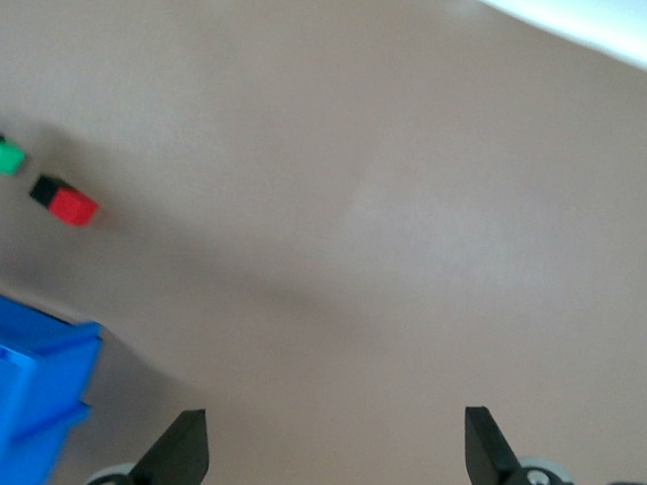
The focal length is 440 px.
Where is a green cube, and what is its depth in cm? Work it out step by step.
Pixel: (9, 156)
Edges: (12, 144), (12, 175)
Size in the image = 175 - 144 = 31 px
Actual size ~ 4.2 cm
Distance from the camera = focal length * actual size / size in the image = 440 * 4.2 / 31 = 59.6 cm
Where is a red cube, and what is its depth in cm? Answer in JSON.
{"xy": [75, 206], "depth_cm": 56.4}
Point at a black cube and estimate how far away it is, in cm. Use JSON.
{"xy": [47, 190], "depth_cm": 57.6}
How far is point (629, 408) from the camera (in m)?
0.574
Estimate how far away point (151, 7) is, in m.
0.596
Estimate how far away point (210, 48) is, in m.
0.593
